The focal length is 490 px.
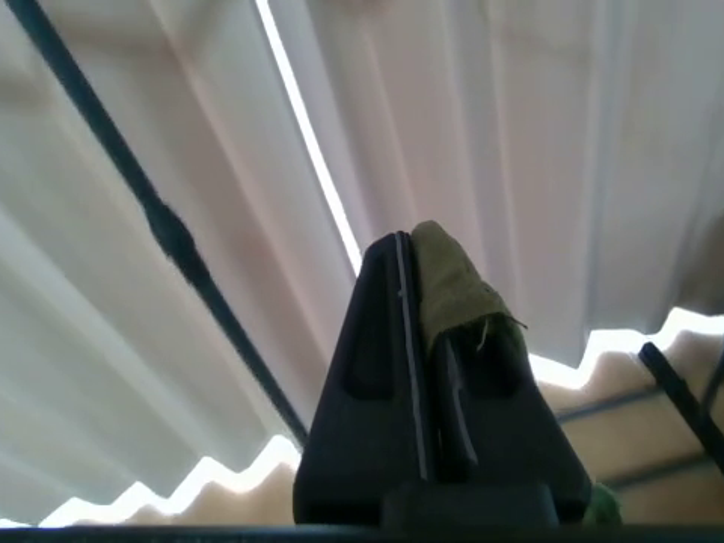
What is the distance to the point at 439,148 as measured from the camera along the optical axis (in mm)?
652

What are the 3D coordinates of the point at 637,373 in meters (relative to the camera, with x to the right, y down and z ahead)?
(0.622, 0.229, 1.084)

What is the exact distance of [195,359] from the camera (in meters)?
0.88

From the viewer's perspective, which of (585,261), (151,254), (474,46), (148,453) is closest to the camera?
(474,46)

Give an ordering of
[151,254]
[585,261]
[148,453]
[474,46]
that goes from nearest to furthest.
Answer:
[474,46], [151,254], [585,261], [148,453]

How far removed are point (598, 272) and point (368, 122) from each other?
0.56 meters

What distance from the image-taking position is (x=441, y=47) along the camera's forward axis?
21.86 inches

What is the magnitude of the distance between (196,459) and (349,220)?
2.601 ft

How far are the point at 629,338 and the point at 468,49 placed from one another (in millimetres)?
824

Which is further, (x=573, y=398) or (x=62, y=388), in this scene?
(x=573, y=398)

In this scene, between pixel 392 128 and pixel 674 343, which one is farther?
pixel 674 343

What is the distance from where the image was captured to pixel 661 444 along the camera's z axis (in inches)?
38.37

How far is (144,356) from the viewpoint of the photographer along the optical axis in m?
0.82

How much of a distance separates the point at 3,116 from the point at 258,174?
0.931ft

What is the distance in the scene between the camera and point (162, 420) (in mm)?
1028

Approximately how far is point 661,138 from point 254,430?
958 mm

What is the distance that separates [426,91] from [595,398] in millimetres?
819

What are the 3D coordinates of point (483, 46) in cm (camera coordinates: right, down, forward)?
(14.7, -27.4, 58.7)

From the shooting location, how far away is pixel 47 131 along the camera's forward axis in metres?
0.56

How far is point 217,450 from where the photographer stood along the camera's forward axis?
1071mm

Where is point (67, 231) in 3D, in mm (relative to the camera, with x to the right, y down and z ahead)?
(-389, -53, 653)

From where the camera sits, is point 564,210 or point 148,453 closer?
point 564,210

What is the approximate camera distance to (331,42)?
21.59 inches
